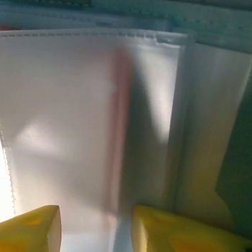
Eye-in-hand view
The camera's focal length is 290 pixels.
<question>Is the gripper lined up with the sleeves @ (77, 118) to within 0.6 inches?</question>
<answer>Nope.</answer>
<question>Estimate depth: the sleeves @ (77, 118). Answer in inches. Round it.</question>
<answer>3 inches.</answer>
